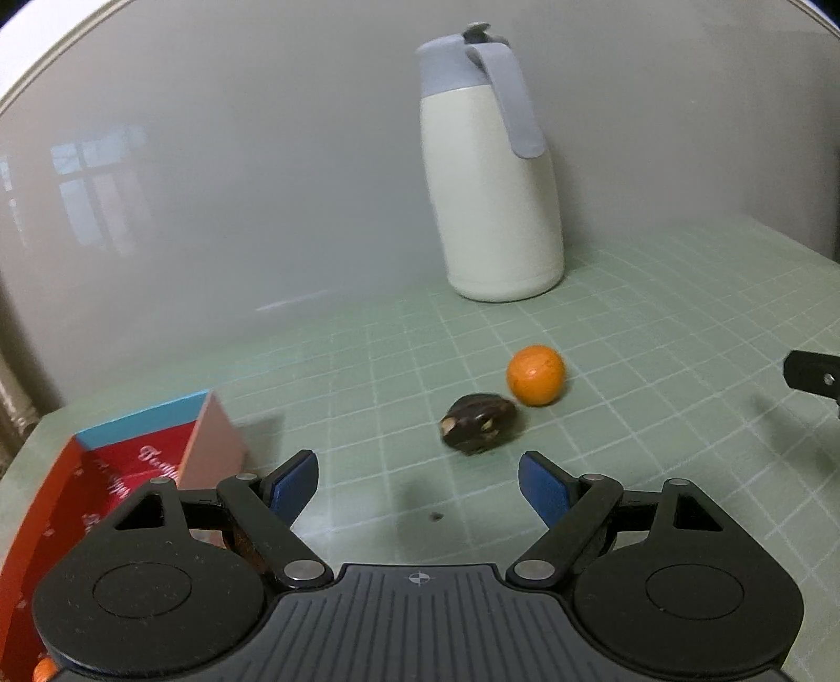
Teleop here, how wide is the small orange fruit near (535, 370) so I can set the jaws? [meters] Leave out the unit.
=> 0.036
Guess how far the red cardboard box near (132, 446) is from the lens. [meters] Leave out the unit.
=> 0.253
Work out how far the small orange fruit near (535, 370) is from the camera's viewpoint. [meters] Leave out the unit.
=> 0.228
